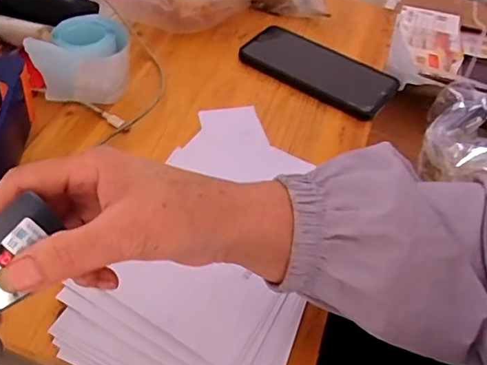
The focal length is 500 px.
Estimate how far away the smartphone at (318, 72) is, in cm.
53.7
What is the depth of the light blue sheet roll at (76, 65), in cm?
48.4
